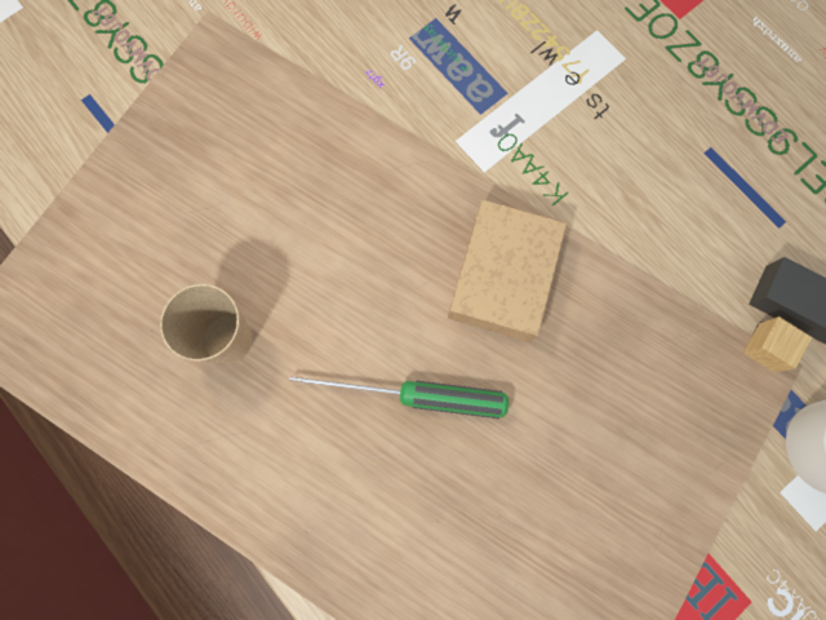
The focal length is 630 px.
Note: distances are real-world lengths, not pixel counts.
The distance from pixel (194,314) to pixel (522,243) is 23.7 cm.
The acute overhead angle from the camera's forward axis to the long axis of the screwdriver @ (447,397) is 88 degrees.
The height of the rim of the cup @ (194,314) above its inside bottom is 6.5 cm.
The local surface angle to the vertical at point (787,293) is 90 degrees.
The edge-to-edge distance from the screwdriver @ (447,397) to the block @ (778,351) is 18.2 cm.
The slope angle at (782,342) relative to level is 0 degrees.
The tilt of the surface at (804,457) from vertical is 3 degrees.
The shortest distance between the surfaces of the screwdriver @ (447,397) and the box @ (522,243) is 4.2 cm.
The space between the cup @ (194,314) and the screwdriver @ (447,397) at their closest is 3.7 cm.
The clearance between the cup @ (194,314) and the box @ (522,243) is 14.2 cm.
